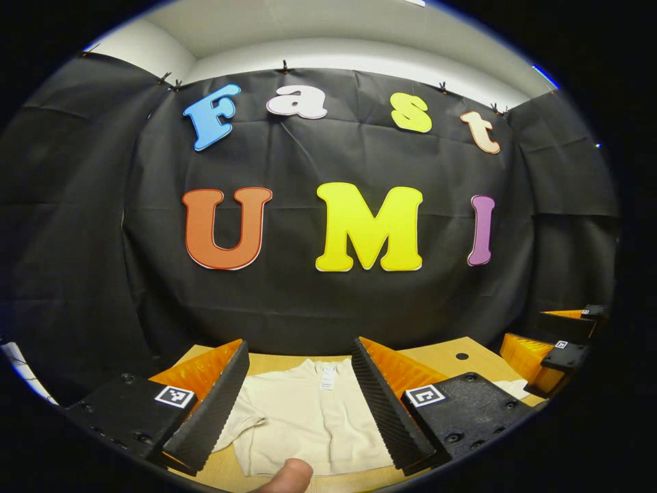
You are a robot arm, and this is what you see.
> What is the Euclidean distance between the surface at (446, 359) and the surface at (235, 332)?
around 0.724 m
> how about the surface at (186, 324), is it farther than 0.4 m from the camera
yes
> Say the depth of the surface at (413, 124).
around 0.681 m
